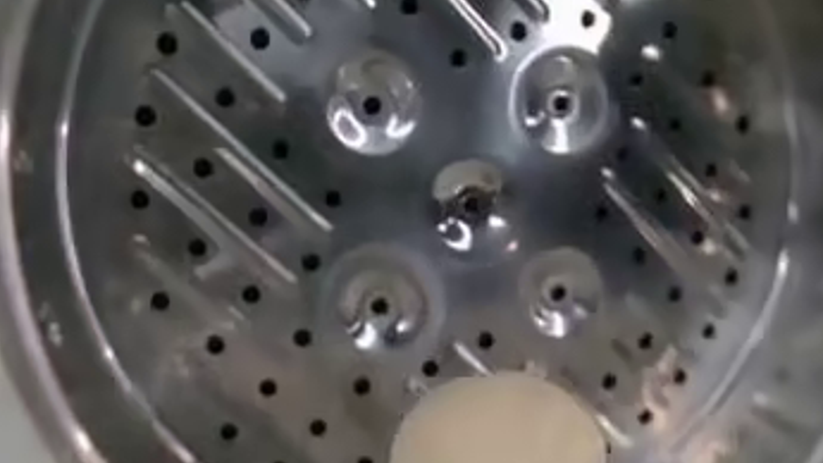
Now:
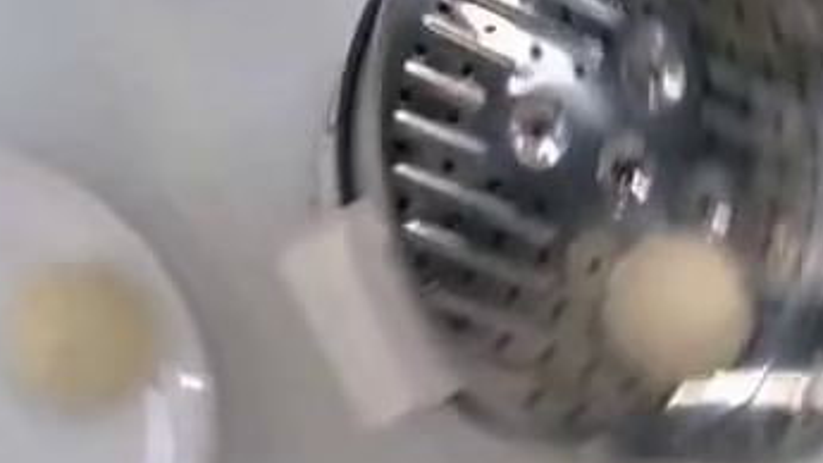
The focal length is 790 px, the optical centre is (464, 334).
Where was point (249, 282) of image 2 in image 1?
hidden
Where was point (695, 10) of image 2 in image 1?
[649, 48]
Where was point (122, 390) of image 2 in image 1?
out of view
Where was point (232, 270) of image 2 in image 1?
hidden
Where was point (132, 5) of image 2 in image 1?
out of view
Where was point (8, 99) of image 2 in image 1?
out of view
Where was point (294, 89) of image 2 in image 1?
out of view
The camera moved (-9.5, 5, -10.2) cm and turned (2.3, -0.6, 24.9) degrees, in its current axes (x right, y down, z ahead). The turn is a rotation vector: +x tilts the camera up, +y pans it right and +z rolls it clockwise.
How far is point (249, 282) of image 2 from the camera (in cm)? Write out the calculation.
Match in image 1: hidden, so can't triangulate
Depth by eye ≈ 49.3 cm
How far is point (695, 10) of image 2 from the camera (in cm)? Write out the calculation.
Match in image 1: (649, 48)
Lens distortion: small
Without the rotation = (649, 48) rotated by (-2.3, 0.6, -24.9) degrees = (525, 30)
Disparity in x = 525 - 695 = -170 px
Pixels from centre = 525 - 464 = 61 px
Depth = (focal length * move right - pixels from centre * move ahead) / disparity = (790 * (-9.5) - 61 * (-10.2)) / (-170) = (-7505 - (-622.2)) / (-170) = -6882.8 / (-170) = 40.5 cm
